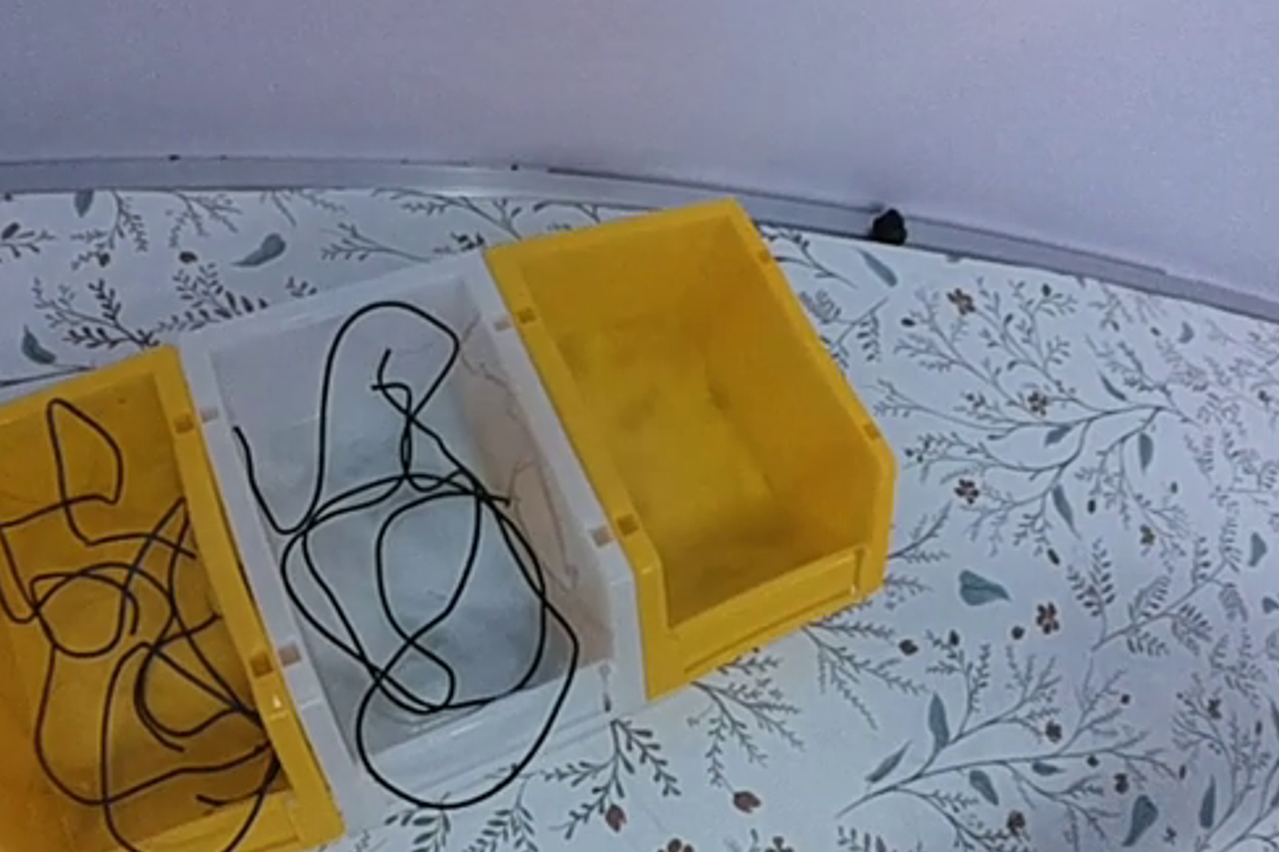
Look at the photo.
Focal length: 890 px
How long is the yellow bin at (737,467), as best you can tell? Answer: About 18.1 cm.
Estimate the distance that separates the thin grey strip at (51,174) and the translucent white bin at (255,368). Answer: About 23.2 cm.
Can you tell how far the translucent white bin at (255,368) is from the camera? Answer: About 31.3 cm.
